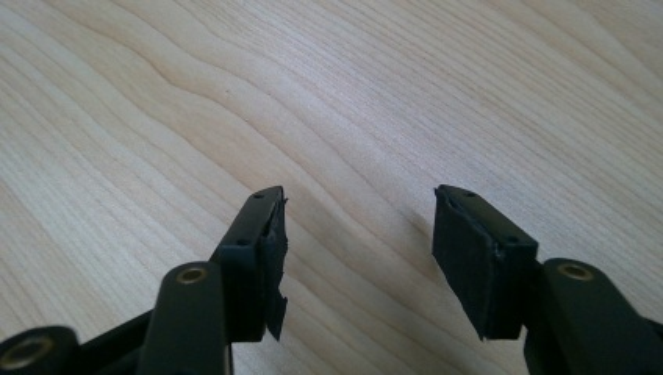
pixel [285, 78] z distance from camera = 13.3cm
pixel [396, 130] distance from viewpoint = 12.6cm
sensor-to-pixel [250, 107] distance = 13.1cm
pixel [380, 249] depth estimate = 11.5cm
depth to pixel [119, 305] = 11.4cm
